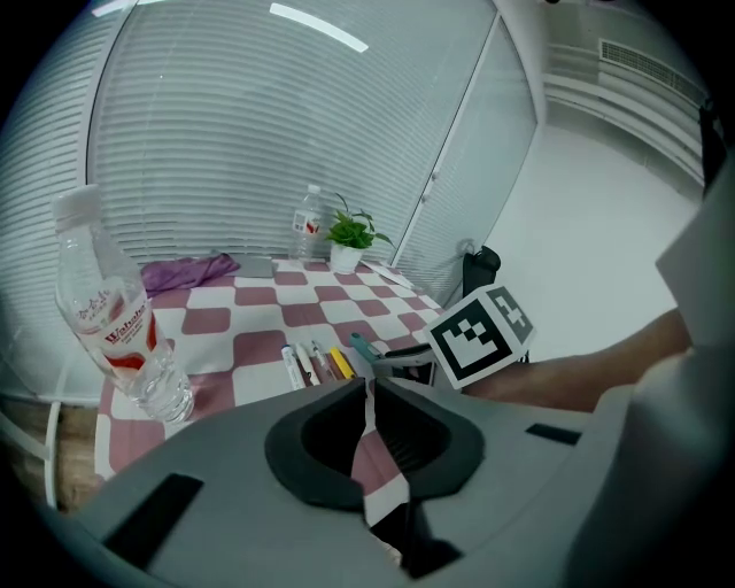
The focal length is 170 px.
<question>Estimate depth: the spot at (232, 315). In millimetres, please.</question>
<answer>about 265 mm</answer>
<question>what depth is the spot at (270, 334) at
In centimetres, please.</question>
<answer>about 26.7 cm</answer>
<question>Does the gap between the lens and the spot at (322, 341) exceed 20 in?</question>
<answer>no</answer>
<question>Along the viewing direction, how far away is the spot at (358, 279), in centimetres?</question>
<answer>about 54.7 cm</answer>
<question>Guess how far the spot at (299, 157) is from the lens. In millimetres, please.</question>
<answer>about 385 mm</answer>
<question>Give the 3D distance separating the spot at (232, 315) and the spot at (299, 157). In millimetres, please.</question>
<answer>about 433 mm</answer>
